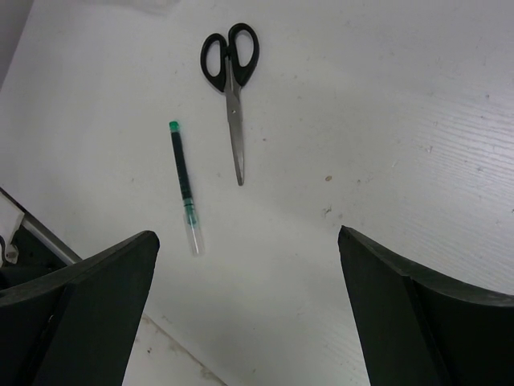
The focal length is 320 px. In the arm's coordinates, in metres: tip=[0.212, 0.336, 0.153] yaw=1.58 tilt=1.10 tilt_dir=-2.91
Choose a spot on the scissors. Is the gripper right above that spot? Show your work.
Scissors: pixel (233, 76)
Spot straight below the gripper: (317, 243)
Gap right in the image: about -0.071 m
Gap up in the image: about 0.162 m
Image right, in the arm's axes = (cos(yaw), sin(yaw)) = (cos(1.58), sin(1.58)) = (-0.009, 1.000)
Image up, in the arm's axes = (-sin(yaw), cos(yaw)) = (-1.000, -0.009)
Move = gap right * image right + gap up * image up = -0.071 * (-0.009, 1.000) + 0.162 * (-1.000, -0.009) = (-0.161, -0.072) m
New position = tip + move = (0.212, 0.336) + (-0.161, -0.072) = (0.051, 0.264) m
Length of the move = sqrt((-0.161)^2 + (-0.072)^2) = 0.176 m
Lined up (within 0.02 m)? 0.176 >= 0.02, so no
